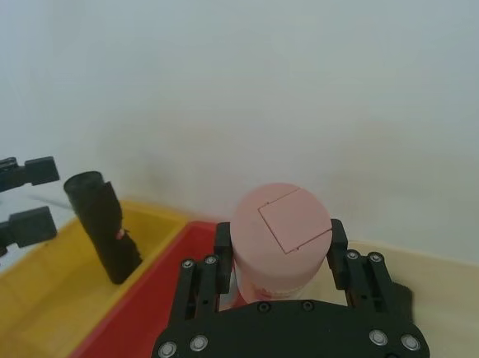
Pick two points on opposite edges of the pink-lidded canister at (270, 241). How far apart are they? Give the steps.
Physical size: about 4.7 cm
Edges: (232, 245), (331, 236)
Size in pixels = sqrt((331 - 232)^2 + (245 - 236)^2) = 99 px
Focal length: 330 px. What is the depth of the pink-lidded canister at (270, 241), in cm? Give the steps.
Distance = focal length * physical size / size in pixels = 330 * 4.7 / 99 = 15.7 cm
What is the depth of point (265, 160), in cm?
38.1
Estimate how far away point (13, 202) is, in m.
0.660
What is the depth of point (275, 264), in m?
0.147
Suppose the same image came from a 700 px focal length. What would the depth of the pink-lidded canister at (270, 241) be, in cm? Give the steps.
Distance = focal length * physical size / size in pixels = 700 * 4.7 / 99 = 33.2 cm
